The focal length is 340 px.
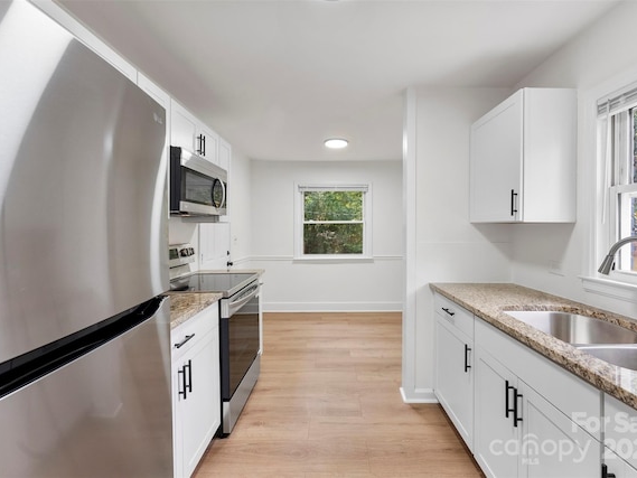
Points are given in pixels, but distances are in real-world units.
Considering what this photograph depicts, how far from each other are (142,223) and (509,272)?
2577 mm

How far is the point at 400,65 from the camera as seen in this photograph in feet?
7.13

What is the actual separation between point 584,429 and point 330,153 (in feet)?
14.0

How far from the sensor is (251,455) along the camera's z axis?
6.57 feet

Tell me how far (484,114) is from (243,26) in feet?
5.99

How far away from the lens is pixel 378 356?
3.50m

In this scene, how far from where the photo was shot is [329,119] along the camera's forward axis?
3.27m

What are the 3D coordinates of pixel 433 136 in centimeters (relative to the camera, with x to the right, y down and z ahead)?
(89, -79, 255)

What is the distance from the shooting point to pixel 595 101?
1.74m

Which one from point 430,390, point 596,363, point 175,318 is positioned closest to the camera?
point 596,363

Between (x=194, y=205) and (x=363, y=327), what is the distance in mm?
3193

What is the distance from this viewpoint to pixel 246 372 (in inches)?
100.0

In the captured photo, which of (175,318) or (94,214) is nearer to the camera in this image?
(94,214)

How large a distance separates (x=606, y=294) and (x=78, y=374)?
217 cm

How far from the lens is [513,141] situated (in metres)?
1.98

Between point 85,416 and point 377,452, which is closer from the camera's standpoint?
point 85,416

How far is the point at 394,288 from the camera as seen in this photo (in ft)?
17.7

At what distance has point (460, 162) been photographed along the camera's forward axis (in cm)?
255

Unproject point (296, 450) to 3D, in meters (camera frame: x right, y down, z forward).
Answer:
(-0.13, 1.28, 2.03)

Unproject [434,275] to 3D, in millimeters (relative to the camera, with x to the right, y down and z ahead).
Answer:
(909, 286, 2575)

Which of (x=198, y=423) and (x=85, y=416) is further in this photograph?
(x=198, y=423)

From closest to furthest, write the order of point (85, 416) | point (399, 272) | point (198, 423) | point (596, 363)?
point (85, 416)
point (596, 363)
point (198, 423)
point (399, 272)

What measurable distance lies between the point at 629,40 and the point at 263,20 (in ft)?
5.80
